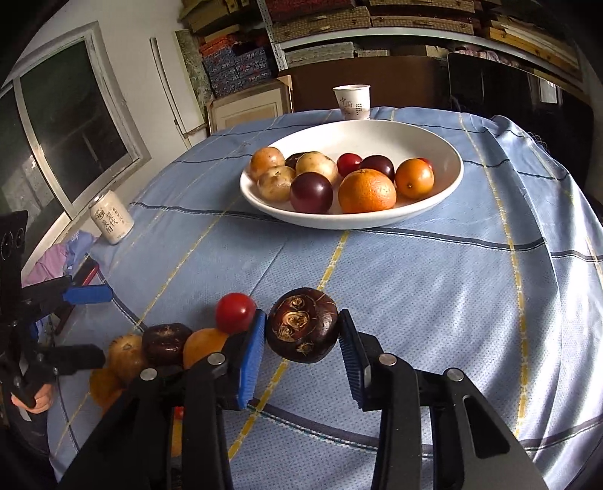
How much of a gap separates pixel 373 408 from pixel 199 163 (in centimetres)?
54.1

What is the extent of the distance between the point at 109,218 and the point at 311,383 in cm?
39.8

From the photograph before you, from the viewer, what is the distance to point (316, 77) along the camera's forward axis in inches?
39.49

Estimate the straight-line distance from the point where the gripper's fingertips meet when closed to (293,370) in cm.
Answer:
3.6

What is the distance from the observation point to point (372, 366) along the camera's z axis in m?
0.08

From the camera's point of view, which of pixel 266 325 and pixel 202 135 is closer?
pixel 266 325

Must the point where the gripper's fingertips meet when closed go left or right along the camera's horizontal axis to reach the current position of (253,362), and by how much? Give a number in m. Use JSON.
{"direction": "left", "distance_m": 0.021}

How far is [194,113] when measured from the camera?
1.27m

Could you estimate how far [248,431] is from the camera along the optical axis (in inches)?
4.32

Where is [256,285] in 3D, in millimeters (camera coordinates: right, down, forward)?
(-38, 23, 187)

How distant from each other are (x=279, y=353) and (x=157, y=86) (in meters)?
1.68

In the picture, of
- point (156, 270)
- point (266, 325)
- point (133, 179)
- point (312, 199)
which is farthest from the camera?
point (133, 179)

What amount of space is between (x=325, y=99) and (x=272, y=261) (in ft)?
4.10

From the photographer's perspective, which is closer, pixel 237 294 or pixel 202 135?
pixel 237 294

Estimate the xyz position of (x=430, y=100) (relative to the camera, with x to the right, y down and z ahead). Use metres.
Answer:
(0.643, -0.789, 0.838)

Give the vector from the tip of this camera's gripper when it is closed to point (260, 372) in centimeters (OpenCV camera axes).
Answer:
(-2.9, 3.9, 0.8)

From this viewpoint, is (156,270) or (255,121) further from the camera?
(255,121)

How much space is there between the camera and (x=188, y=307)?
7.36 inches

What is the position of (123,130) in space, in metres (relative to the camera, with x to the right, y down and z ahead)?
(-1.095, -0.769, 0.932)

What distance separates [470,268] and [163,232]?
0.37 m

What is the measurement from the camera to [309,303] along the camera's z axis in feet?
0.39

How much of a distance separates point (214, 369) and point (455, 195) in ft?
0.86

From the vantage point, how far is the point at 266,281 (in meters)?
0.19

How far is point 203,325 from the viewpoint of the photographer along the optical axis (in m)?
0.17

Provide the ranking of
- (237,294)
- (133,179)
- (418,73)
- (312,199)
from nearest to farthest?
(237,294) < (312,199) < (418,73) < (133,179)

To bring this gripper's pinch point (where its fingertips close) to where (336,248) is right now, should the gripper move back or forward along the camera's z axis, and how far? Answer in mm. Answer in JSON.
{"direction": "forward", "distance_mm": 65}

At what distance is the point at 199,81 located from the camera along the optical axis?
3.895ft
